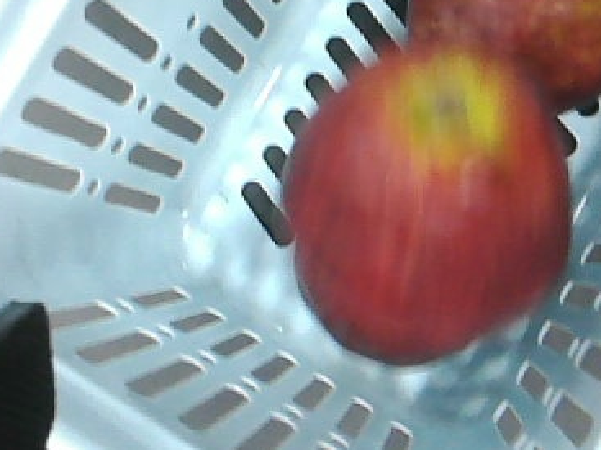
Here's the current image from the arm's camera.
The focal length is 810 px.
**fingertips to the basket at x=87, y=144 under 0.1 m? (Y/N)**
N.

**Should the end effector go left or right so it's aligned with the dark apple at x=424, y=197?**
Right for the dark apple at x=424, y=197.

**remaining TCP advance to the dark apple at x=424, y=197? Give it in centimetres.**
Approximately 8.2 cm.

